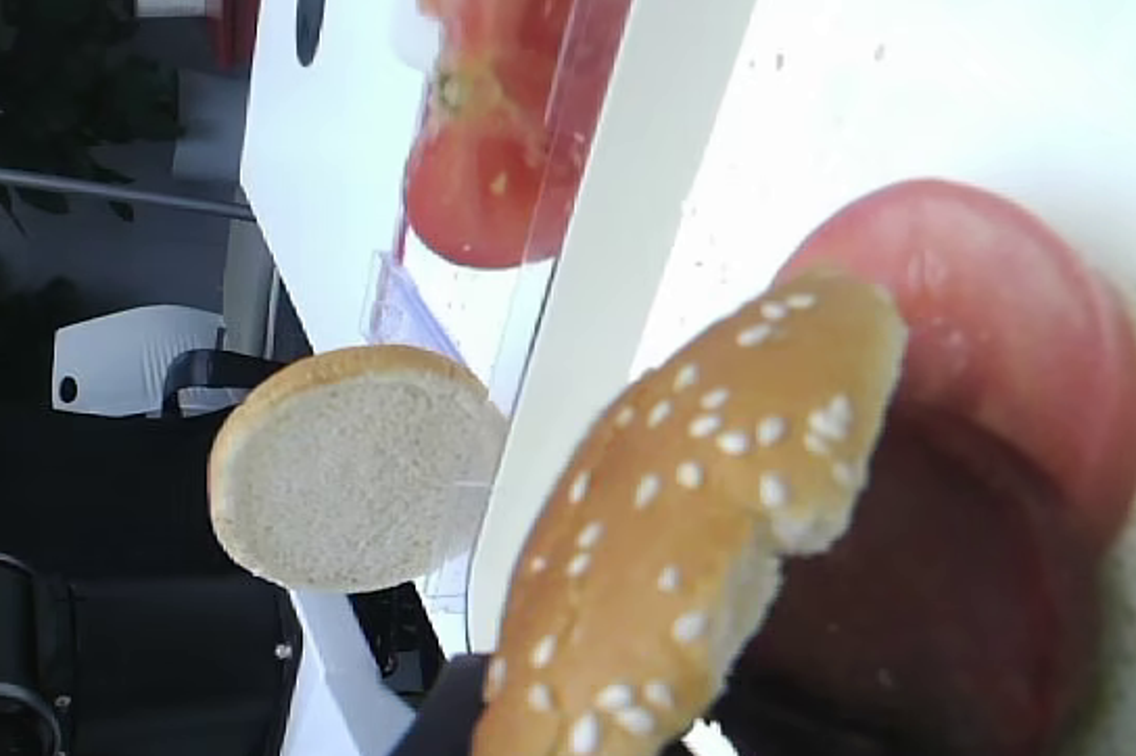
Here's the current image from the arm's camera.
The 3D distance between the plain sesame bun at (x=353, y=464) and the tomato slice at (x=1022, y=343) comes to 19.2 cm.
The tomato slice at (x=1022, y=343) is at a depth of 12.7 cm.
Measured across, the plain sesame bun at (x=353, y=464) comes to 7.2 cm.
Measured from the camera, the plain sesame bun at (x=353, y=464) is 28.2 cm away.
